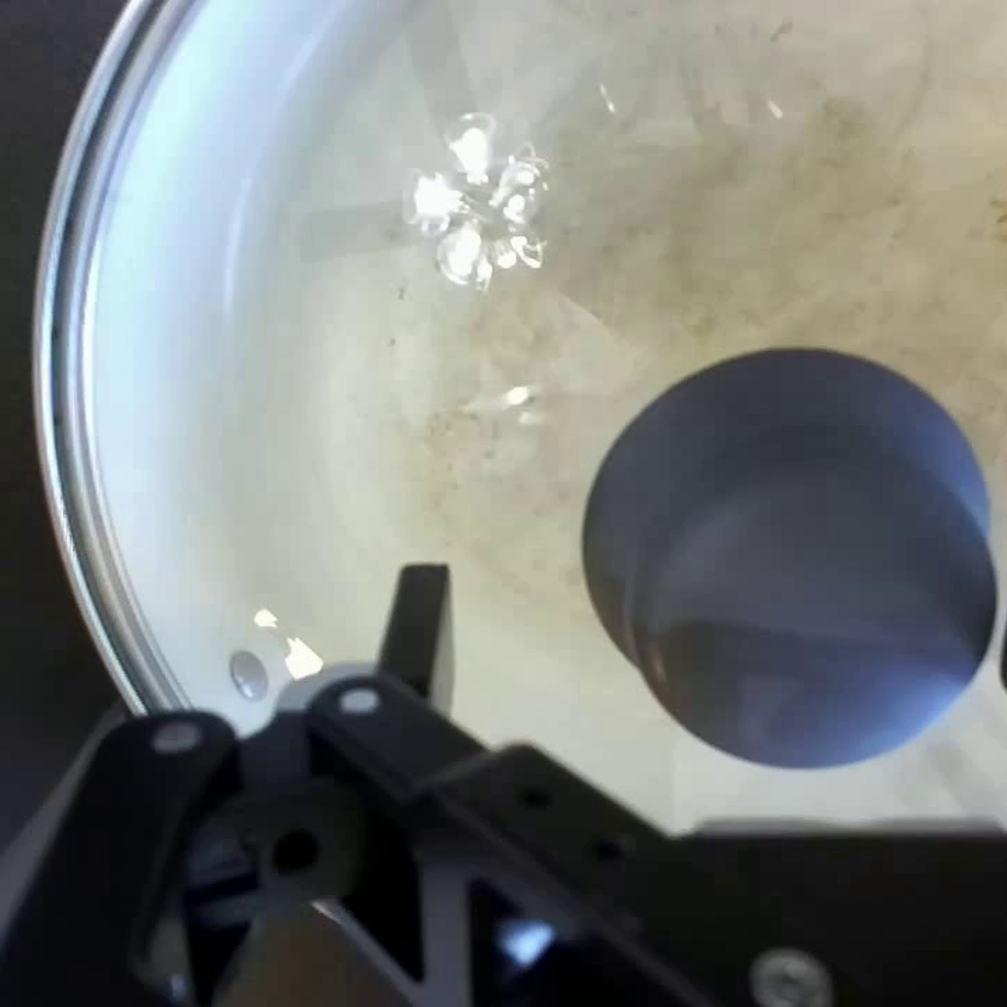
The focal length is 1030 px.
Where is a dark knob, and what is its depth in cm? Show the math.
Location: (792, 560)
Endpoints: (767, 350), (809, 769)
Size in pixels = √((809 - 767)² + (769 - 350)²) = 421 px
Actual size ≈ 6.2 cm
Distance = focal length · actual size / size in pixels = 1030 · 6.2 / 421 = 15.2 cm
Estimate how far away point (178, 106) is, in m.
0.186
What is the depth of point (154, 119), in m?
0.182
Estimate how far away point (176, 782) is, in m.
0.101
